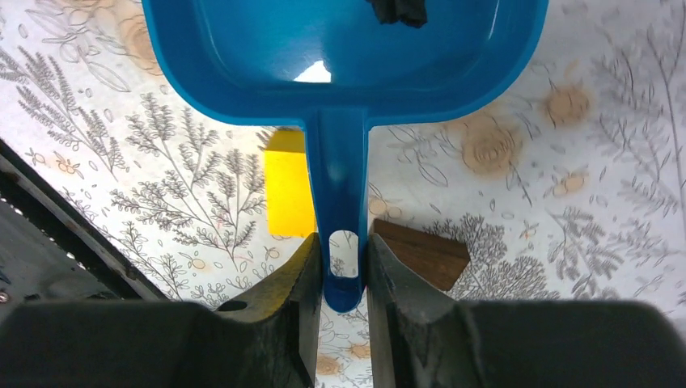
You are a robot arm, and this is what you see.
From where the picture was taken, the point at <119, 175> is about 20.4 centimeters away.
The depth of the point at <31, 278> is 25.3 centimeters.
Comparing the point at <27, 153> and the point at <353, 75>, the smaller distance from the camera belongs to the point at <353, 75>.
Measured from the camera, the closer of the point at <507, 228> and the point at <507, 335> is the point at <507, 335>.
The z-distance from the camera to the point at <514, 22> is 10.1 centimeters.
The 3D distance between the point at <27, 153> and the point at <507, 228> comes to 28.2 centimeters.
